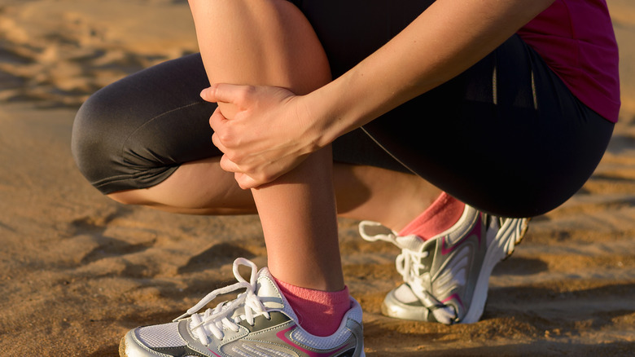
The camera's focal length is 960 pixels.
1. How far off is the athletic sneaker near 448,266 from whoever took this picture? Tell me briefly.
Approximately 118.9 cm.
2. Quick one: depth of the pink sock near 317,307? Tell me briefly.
Around 99.2 cm.
